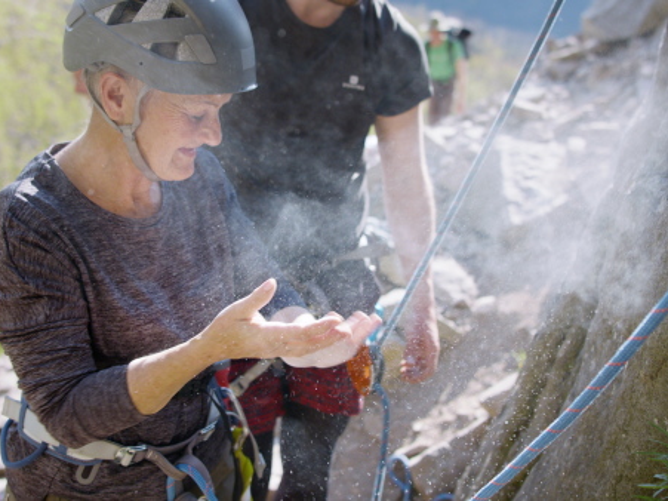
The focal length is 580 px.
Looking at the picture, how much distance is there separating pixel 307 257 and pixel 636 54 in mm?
9141

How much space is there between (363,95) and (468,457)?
2206mm

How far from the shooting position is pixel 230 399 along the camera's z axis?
7.82 ft

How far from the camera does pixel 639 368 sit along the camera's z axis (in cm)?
190

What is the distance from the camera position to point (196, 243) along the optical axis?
6.57ft

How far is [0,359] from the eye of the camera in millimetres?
6194

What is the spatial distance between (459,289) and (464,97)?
614cm

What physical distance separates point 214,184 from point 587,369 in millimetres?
1616

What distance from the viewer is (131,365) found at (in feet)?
5.17

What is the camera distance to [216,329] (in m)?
1.49

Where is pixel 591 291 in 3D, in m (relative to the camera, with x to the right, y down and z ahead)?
(1.16, 0.18, 2.59)

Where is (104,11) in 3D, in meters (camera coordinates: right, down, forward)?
(-0.70, -0.73, 1.75)

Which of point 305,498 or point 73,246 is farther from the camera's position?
point 305,498

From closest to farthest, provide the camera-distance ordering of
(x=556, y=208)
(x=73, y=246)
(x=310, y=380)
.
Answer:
1. (x=73, y=246)
2. (x=310, y=380)
3. (x=556, y=208)

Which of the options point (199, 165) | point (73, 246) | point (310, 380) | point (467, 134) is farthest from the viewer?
point (467, 134)

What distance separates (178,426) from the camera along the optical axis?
1990 millimetres

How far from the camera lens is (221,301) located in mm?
2081

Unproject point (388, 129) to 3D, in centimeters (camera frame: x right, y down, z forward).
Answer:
(26, -58, 275)

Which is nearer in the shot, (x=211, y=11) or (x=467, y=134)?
(x=211, y=11)

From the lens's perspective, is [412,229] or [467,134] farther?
[467,134]

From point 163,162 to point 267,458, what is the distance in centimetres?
165

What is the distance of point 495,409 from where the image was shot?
3.62 m

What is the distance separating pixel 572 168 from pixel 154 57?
6.14m
